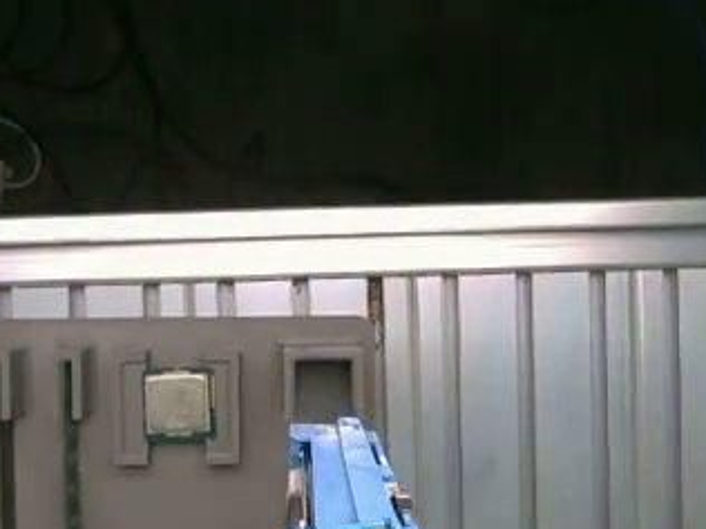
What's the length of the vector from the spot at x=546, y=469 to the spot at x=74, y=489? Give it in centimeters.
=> 25.0 cm
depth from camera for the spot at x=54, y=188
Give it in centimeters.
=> 127.6 cm
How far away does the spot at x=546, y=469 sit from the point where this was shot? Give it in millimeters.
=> 481 mm
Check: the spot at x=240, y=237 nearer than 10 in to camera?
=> no
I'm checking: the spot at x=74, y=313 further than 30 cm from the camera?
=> yes
